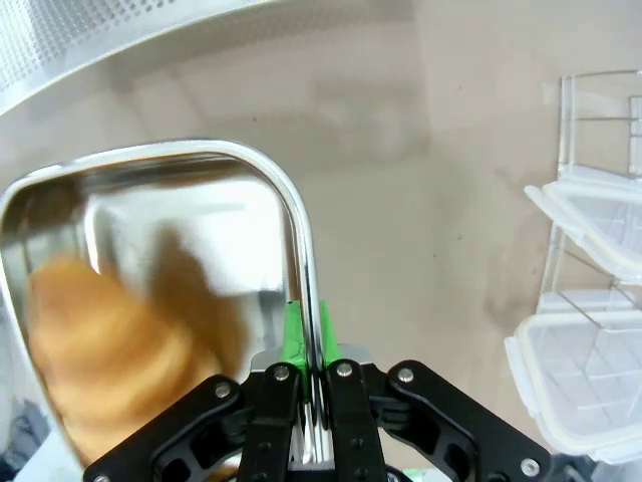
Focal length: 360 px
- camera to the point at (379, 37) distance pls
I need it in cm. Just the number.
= 25.8
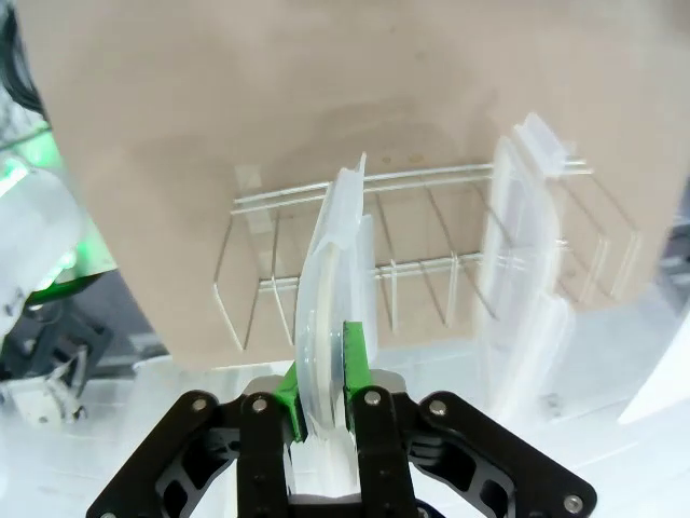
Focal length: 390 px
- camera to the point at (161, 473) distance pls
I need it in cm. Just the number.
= 7.8
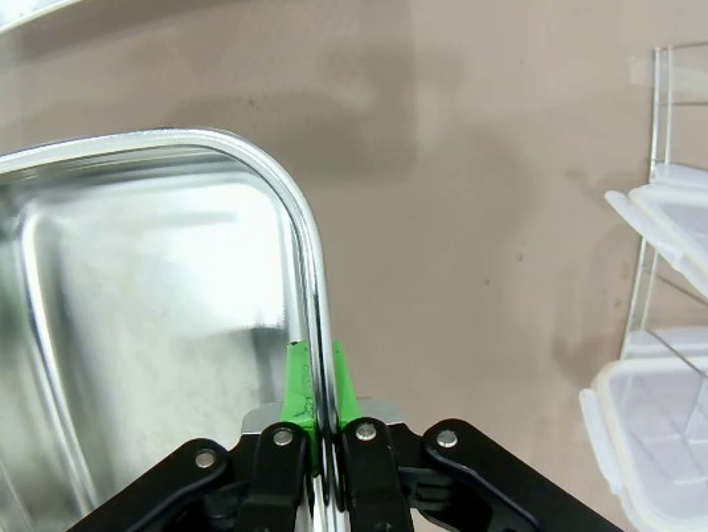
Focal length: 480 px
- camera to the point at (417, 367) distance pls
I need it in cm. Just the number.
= 31.4
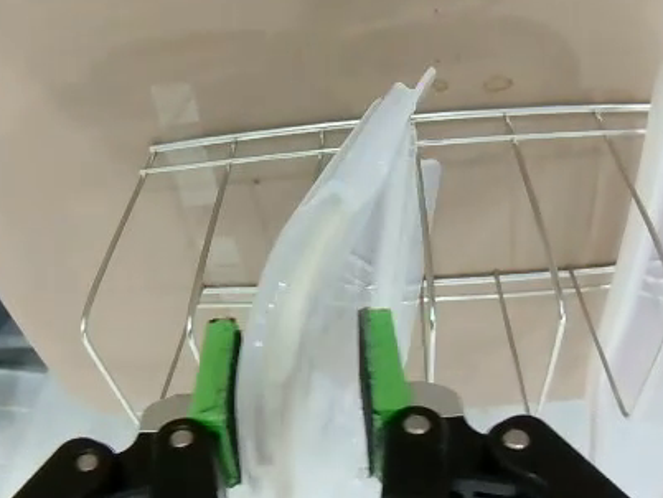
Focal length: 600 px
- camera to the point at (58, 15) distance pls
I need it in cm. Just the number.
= 21.4
